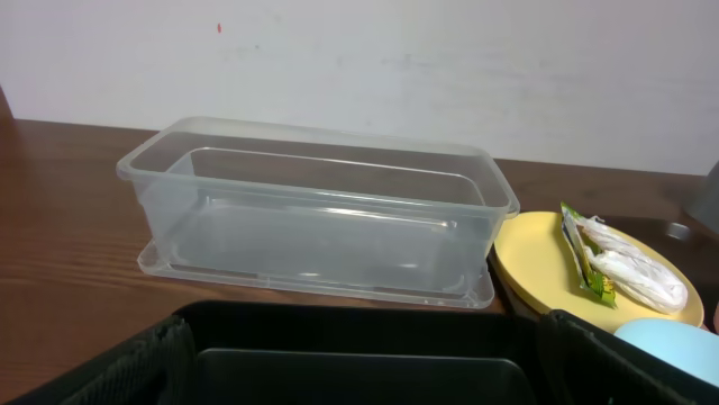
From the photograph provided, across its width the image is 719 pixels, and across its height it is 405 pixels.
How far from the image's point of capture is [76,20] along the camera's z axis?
50.4 cm

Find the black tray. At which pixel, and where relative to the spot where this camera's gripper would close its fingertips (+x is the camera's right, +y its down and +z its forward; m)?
[349, 349], offset (-0.008, 0.076, 0.178)

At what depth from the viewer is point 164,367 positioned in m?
0.086

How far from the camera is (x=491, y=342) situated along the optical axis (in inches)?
10.85

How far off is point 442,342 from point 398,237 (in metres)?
0.087

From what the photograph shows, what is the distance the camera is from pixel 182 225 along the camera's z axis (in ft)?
1.025

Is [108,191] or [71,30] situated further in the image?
[71,30]

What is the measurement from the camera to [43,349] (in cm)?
25.8

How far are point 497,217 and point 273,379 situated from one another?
0.198 m

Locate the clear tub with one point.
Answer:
[316,214]

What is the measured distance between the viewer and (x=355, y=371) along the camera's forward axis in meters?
0.261

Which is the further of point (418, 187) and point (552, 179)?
point (552, 179)

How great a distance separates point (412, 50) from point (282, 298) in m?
0.398

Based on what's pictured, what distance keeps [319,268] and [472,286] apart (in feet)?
0.460

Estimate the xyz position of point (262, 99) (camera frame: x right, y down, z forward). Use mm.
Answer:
(-154, -159, 561)

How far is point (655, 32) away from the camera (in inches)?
20.70

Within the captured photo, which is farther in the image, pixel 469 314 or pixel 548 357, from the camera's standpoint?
pixel 469 314

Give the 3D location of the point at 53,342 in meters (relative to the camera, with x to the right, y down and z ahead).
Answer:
(-0.225, 0.101, 0.263)

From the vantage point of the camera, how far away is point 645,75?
0.556m

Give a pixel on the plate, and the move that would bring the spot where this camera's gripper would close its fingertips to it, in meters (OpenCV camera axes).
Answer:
[539, 264], offset (0.189, 0.031, 0.289)
